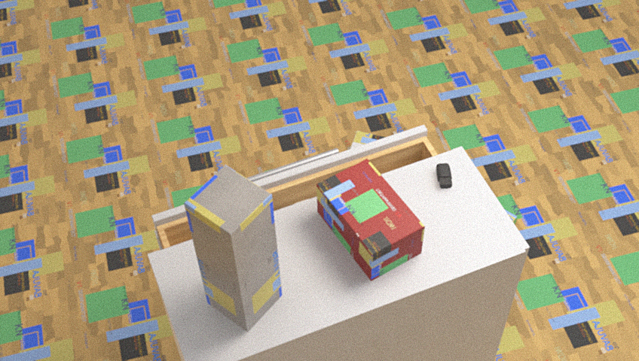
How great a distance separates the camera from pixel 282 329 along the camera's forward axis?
1090 mm

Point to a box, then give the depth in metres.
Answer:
[370,219], 1.111 metres

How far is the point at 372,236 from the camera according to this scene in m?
1.095

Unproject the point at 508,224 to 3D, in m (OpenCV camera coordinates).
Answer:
(0.252, 0.059, 1.179)

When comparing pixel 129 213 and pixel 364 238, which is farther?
pixel 129 213

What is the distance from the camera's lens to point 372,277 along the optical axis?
3.687 ft

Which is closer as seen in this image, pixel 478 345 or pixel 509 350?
pixel 478 345

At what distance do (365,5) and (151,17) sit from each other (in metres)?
0.519

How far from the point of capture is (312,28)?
2.104 m

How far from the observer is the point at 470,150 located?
186.6cm

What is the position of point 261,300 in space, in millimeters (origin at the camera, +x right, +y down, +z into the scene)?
(-71, 146, 1071)

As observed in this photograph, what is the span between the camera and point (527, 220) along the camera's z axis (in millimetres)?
1753

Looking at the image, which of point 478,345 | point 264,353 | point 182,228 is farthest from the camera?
point 478,345

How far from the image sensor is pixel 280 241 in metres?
1.170

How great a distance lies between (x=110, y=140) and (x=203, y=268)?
93.5 centimetres

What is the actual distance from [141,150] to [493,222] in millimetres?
937

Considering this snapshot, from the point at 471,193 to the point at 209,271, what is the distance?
39.2 cm

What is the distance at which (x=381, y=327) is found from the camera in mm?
1155
